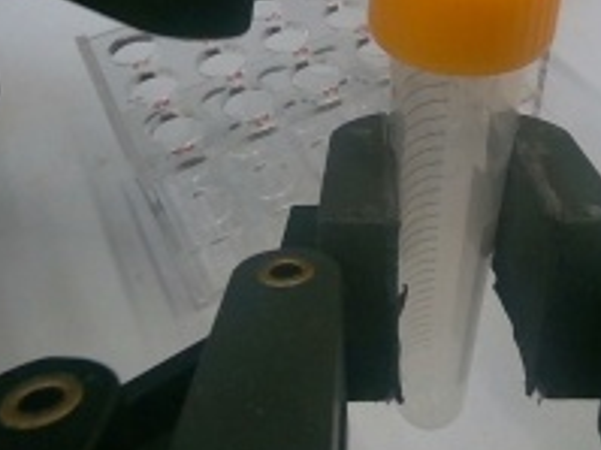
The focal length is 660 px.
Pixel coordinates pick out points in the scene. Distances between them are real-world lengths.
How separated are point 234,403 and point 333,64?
179 mm

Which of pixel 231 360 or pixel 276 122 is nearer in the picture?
pixel 231 360

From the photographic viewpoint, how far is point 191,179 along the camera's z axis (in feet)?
0.685

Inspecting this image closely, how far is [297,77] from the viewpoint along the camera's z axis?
0.220m

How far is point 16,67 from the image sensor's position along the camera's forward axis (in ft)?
1.181

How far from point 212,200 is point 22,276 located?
0.097 metres

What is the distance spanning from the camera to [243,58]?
230mm

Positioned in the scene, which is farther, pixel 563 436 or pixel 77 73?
pixel 77 73

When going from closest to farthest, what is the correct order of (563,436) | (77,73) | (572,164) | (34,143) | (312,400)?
(312,400)
(572,164)
(563,436)
(34,143)
(77,73)

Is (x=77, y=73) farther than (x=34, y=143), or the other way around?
(x=77, y=73)

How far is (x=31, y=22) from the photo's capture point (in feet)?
1.258

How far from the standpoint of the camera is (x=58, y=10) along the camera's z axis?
38.9cm

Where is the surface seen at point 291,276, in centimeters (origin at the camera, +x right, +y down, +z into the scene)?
(-0.1, 0.6, 7.4)

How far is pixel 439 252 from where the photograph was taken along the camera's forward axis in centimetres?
9.0

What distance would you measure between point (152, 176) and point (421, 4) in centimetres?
15.7

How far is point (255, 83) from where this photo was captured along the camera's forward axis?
22.1cm

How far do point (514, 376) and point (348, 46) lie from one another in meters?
0.125

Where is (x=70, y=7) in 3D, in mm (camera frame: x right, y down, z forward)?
(-130, -125, 390)

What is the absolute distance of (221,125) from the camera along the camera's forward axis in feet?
0.689

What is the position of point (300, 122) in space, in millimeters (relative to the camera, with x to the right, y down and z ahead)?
(0, -33, 209)

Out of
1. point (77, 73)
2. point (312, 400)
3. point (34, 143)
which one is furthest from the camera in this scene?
point (77, 73)

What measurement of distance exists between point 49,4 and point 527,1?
1.277 ft

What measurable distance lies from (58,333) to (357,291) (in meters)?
0.201
